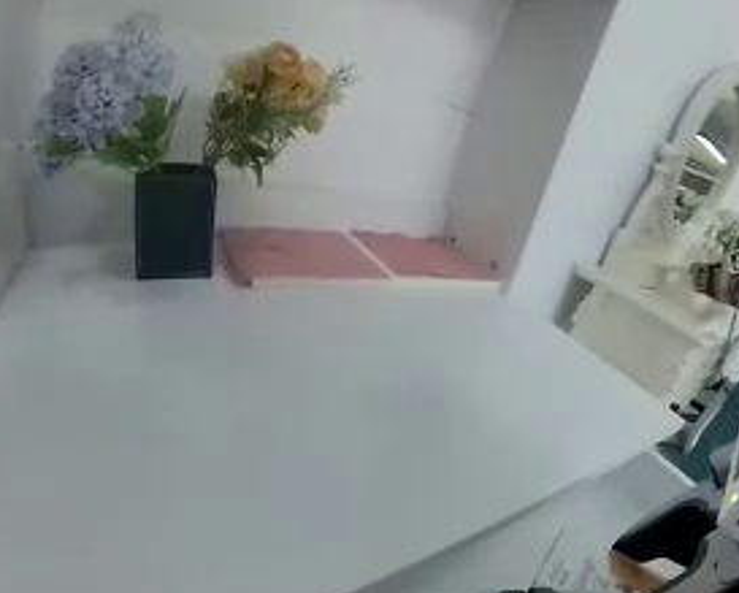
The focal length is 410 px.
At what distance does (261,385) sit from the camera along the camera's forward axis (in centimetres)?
35.3

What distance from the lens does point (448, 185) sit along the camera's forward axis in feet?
2.74

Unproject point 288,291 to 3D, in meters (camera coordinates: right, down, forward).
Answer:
(-0.099, -0.008, 0.535)

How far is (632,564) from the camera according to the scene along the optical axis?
0.22 meters

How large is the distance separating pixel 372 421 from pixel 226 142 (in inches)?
14.40

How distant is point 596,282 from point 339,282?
33.54 inches

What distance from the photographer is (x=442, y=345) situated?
47.3cm

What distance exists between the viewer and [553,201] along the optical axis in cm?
64.3

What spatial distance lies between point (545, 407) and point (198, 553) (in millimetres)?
335

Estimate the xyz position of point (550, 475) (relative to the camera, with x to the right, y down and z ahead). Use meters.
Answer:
(0.144, 0.146, 0.290)

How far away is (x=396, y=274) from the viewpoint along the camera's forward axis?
2.053 feet

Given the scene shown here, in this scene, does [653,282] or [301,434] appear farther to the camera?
[653,282]

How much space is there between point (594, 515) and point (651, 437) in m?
0.13

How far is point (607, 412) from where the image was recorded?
39.3cm

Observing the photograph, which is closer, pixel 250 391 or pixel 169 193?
pixel 250 391

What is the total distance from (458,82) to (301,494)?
745 millimetres

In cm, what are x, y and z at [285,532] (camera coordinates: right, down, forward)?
(-5.7, 13.2, 22.3)

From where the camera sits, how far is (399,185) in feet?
2.60

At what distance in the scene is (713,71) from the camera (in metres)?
1.00

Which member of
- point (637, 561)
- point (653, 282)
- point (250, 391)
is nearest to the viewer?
point (637, 561)

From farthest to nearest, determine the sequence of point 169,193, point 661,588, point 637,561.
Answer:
point 169,193 > point 637,561 > point 661,588

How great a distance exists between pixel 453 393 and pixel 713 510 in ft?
0.83

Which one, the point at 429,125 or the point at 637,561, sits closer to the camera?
the point at 637,561
